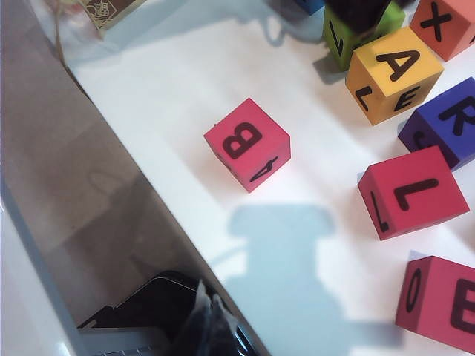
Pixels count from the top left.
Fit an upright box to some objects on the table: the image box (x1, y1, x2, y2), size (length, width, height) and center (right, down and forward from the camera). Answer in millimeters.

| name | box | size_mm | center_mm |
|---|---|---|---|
| red letter block | [358, 146, 469, 240] | [53, 51, 50] | [129, 16, 259] |
| red letter block | [204, 99, 290, 192] | [52, 52, 50] | [11, -24, 293] |

